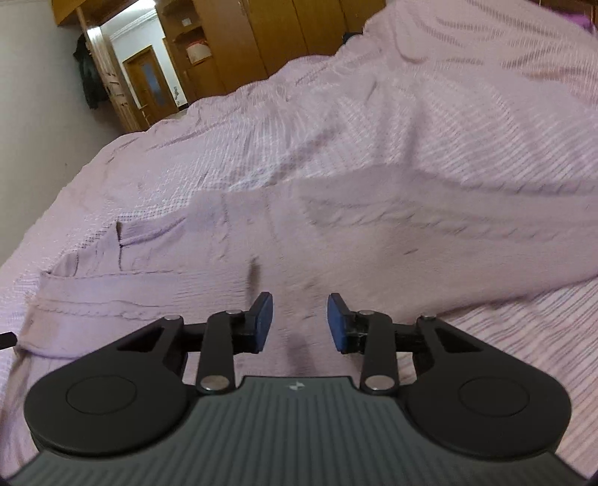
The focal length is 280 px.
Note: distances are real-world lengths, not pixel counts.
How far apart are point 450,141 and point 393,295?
21.1cm

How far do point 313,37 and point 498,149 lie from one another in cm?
244.1

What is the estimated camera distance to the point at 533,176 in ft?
0.681

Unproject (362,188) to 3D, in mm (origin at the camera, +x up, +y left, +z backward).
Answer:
(45, -63, -264)

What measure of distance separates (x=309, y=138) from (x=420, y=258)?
264 mm

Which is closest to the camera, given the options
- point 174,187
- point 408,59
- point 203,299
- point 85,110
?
point 203,299

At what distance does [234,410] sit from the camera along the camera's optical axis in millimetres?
50

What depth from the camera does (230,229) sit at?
0.281 m

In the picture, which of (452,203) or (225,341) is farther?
(452,203)

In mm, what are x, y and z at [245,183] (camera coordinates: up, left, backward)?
(66, 65, -348)

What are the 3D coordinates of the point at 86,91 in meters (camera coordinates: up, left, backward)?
(1.465, 2.142, -1.978)

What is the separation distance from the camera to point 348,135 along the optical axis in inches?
14.53

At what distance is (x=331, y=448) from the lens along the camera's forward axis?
0.040 metres

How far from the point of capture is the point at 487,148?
0.810ft

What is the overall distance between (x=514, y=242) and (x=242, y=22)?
2.631 metres

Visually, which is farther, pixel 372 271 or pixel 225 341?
pixel 372 271

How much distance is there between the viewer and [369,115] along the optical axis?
374 mm

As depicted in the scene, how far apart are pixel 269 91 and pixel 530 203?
3.069ft

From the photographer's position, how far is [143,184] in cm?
52.9

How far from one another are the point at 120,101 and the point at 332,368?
10.455 feet

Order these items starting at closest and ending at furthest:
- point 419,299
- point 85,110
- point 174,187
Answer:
point 419,299
point 174,187
point 85,110

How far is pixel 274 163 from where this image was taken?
1.175ft
